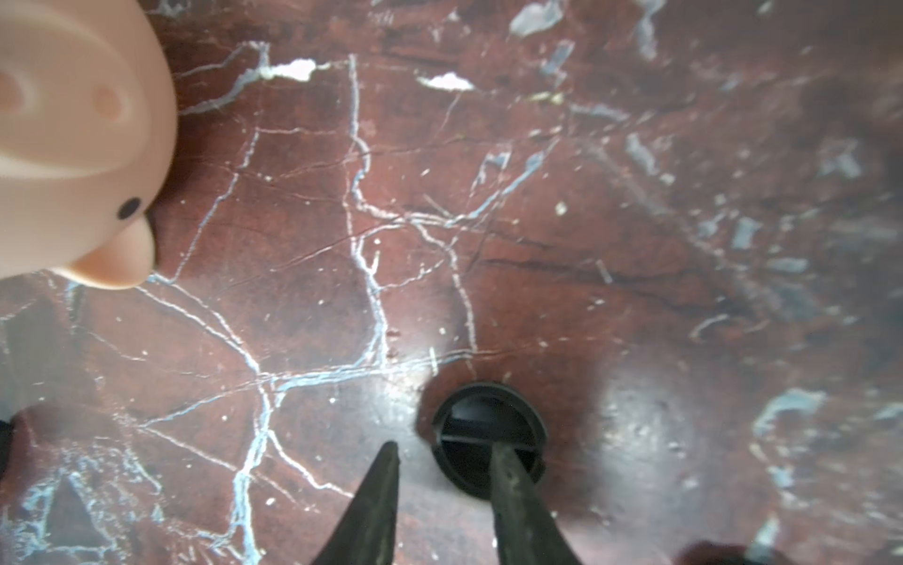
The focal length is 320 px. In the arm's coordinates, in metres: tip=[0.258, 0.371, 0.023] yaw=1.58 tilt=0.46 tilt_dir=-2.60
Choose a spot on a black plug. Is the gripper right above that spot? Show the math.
Black plug: pixel (488, 415)
Going straight down, the gripper lands at: (451, 444)
Offset right in the picture ≈ 0.012 m
Offset up in the picture ≈ 0.010 m
Picture right, in the arm's axes = (cos(yaw), sin(yaw)) = (cos(1.58), sin(1.58)) = (-0.009, 1.000)
Picture up, in the arm's axes = (-sin(yaw), cos(yaw)) = (-1.000, -0.009)
Move = offset right × picture right + offset up × picture up = 0.012 × (-0.009, 1.000) + 0.010 × (-1.000, -0.009) = (-0.010, 0.012) m
Target = tip + move = (0.258, 0.371) + (-0.010, 0.012) = (0.248, 0.383) m
Distance to move = √((-0.010)² + 0.012²) = 0.016 m
Lined up (within 0.02 m)? 0.016 < 0.02, so yes
